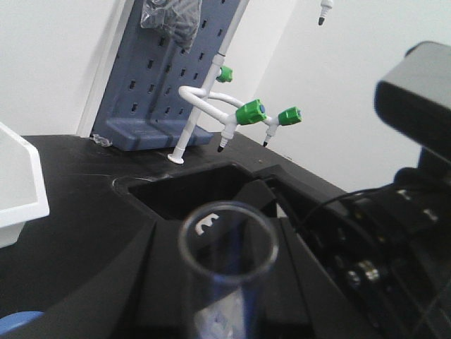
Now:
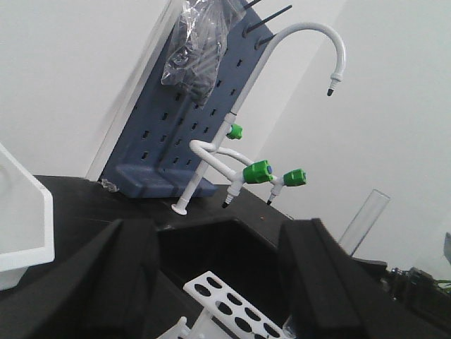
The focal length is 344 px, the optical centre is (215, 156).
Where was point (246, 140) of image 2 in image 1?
[240, 85]
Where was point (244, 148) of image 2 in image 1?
[236, 92]
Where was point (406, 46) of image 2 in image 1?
out of view
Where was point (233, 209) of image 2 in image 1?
[230, 154]
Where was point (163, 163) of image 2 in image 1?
[155, 114]
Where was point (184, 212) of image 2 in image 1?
[181, 161]
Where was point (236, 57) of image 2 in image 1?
out of view
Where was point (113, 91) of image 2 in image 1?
[91, 40]
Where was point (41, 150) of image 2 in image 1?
[25, 109]
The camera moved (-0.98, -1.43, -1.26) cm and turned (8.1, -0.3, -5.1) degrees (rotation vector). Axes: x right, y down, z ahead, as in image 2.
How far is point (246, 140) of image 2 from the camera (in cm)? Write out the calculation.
In image 1: (240, 85)
Lens distortion: small
With the camera's turn undone = (240, 85) rotated by (-8.1, 0.3, 5.1) degrees = (245, 137)
Parallax in y = 137 - 140 = -3 px, too small to triangulate
Depth by eye ~ 137.0 cm
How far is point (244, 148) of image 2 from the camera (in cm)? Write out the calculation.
In image 1: (236, 92)
Lens distortion: small
With the camera's turn undone = (236, 92) rotated by (-8.1, 0.3, 5.1) degrees = (241, 143)
Parallax in y = 143 - 148 = -5 px, too small to triangulate
Depth by eye ~ 138.8 cm
